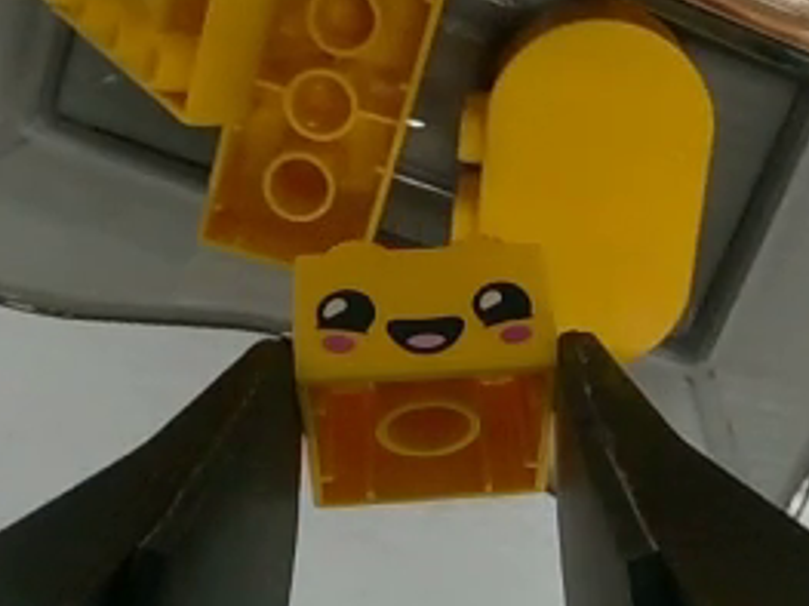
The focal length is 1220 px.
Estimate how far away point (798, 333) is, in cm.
24.0
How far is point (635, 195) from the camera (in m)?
0.210
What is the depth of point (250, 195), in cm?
22.5
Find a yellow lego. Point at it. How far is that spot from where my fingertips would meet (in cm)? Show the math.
Where the fingertips would meet: at (431, 363), depth ≈ 14.9 cm
Yellow lego: at (422, 342), depth ≈ 14.5 cm
Ahead = object depth − fingertip depth = 14.5 − 14.9 = -0.4 cm
Right of the fingertips ≈ -0.1 cm
Down from the fingertips ≈ -0.3 cm
Total distance = √(ahead² + right² + down²) = √((-0.4)² + (-0.1)² + (-0.3)²) = 0.5 cm
